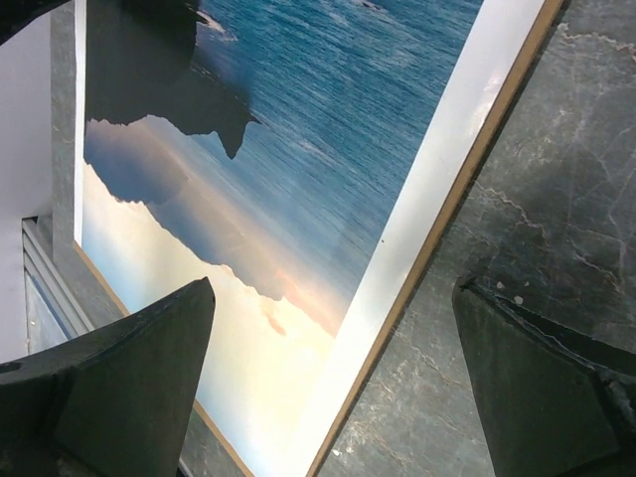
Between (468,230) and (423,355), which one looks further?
(423,355)

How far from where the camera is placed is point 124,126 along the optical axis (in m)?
0.294

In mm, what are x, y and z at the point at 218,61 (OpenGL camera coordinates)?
(-49, 87, -214)

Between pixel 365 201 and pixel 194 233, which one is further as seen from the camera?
pixel 194 233

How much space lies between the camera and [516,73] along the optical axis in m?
0.123

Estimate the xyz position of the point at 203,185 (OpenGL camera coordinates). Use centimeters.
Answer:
(-6.5, 3.0, -24.6)

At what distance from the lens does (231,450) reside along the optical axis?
291mm

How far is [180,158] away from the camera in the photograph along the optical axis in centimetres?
25.6

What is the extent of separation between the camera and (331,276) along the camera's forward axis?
0.193m

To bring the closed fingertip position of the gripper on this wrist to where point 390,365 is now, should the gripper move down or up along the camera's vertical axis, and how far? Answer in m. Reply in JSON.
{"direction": "down", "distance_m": 0.036}

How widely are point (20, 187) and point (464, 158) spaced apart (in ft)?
1.738

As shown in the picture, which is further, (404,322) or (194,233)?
(194,233)

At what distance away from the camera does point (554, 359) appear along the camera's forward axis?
0.080m

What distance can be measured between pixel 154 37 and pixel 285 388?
8.28 inches

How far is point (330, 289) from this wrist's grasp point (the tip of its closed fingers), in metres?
0.046

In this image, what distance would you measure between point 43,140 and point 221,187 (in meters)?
0.362

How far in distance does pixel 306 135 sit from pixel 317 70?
0.027 m

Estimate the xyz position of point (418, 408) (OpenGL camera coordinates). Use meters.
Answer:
(0.042, -0.070, -0.175)

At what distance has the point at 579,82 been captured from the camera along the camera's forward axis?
0.371ft

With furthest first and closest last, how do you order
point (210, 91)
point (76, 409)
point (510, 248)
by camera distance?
point (210, 91) → point (510, 248) → point (76, 409)

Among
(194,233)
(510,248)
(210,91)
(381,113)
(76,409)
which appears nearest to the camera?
(76,409)

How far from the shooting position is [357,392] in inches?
7.78

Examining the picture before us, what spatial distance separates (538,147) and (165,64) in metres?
0.207

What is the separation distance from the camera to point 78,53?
32.3 centimetres

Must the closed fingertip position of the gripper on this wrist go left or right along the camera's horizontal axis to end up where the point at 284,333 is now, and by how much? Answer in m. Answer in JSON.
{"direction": "left", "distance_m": 0.022}

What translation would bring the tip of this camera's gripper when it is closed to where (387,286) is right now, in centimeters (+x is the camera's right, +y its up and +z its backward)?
(2.3, -0.2, -2.3)
